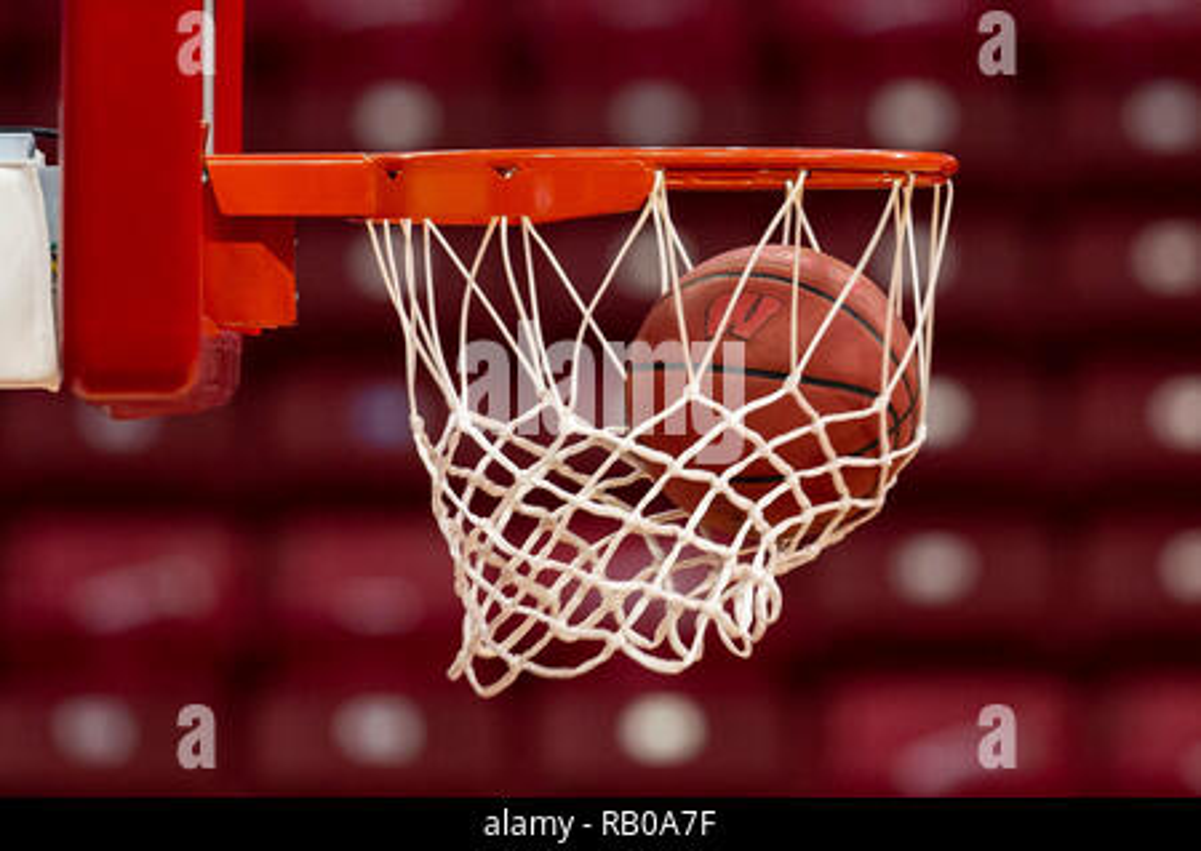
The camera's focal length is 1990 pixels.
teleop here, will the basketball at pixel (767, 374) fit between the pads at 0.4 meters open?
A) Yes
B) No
A

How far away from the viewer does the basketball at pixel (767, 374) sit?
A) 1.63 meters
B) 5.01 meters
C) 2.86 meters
A

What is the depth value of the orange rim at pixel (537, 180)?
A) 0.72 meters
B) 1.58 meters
B

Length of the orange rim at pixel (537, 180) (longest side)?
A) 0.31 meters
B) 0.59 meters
B

